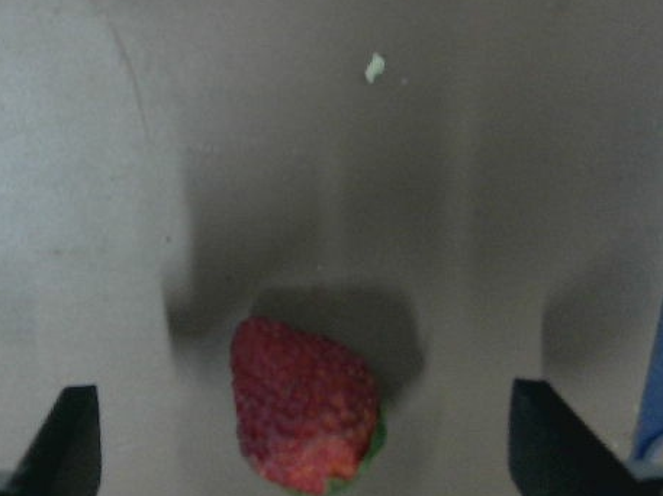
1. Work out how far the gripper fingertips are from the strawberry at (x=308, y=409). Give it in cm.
2.4 centimetres
